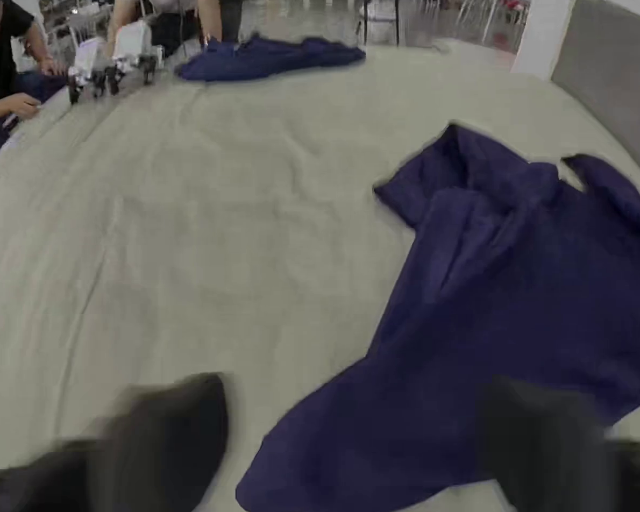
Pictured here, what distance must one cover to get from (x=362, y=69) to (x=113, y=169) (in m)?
0.595

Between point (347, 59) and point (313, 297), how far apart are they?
66.1 cm

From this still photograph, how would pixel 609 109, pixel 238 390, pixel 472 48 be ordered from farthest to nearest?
pixel 472 48 → pixel 609 109 → pixel 238 390

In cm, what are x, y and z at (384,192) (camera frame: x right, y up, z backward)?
(7.9, 7.9, -36.6)

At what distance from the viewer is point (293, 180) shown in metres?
0.392

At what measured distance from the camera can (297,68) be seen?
64.6 cm

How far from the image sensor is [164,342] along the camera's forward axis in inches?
10.51

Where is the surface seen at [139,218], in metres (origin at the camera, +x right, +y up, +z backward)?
(-0.239, 0.047, -0.361)

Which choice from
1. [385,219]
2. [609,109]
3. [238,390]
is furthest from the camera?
[609,109]

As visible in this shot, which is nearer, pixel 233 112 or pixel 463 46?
pixel 233 112

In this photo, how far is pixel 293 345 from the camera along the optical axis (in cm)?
26.6

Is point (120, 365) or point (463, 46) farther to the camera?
point (463, 46)

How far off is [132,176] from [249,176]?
0.663ft

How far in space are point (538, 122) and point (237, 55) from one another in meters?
0.738

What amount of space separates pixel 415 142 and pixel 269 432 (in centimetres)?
44.3

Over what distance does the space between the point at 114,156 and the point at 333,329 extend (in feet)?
1.597

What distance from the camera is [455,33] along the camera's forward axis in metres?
3.376

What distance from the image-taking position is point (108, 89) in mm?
678

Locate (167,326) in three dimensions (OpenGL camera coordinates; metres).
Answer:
(-0.152, -0.069, -0.277)

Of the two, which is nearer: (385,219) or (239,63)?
(385,219)

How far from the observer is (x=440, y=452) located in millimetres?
189

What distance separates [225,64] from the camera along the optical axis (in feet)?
2.028

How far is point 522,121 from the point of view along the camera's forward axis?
52.6 cm
